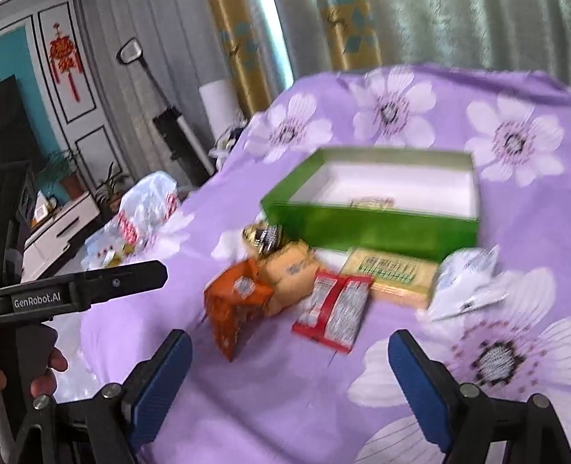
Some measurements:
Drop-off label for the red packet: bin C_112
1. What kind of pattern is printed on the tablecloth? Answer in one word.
Floral
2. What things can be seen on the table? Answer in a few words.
an open box and several small packets
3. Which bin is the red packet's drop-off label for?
bin C_112
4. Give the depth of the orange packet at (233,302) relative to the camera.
roughly 24.4 cm
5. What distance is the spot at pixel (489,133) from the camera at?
roughly 44.4 cm
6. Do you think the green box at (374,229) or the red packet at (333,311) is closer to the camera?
the red packet
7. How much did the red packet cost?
can't tell from the photo
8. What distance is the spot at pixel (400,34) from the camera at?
roughly 75.8 cm
